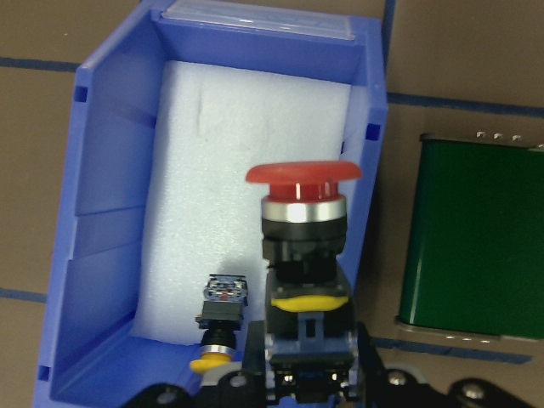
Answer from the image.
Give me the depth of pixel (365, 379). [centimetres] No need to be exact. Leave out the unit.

12

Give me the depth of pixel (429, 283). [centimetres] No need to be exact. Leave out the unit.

32

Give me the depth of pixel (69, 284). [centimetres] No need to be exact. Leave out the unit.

27

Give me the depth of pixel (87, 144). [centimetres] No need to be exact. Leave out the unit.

27

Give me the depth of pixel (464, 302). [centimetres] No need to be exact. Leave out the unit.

31

